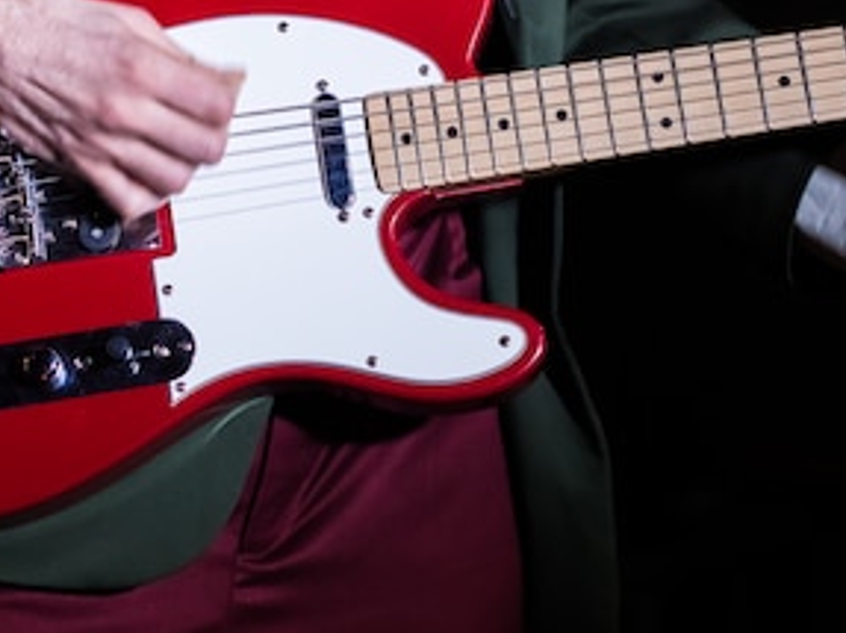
(1) Distance of the white pickguard at [293, 231] from the lens?
Solution: roughly 4.5 feet
